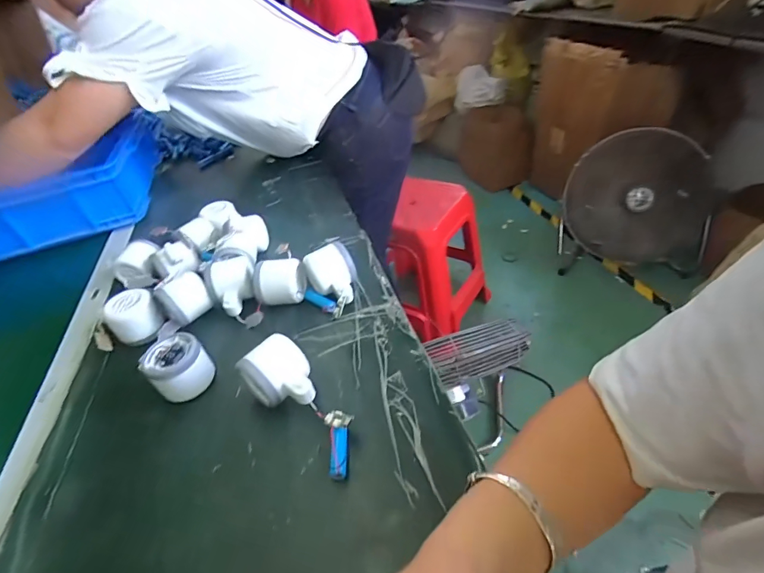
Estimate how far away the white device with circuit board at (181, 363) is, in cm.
44.2
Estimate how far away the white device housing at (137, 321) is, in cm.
52.2
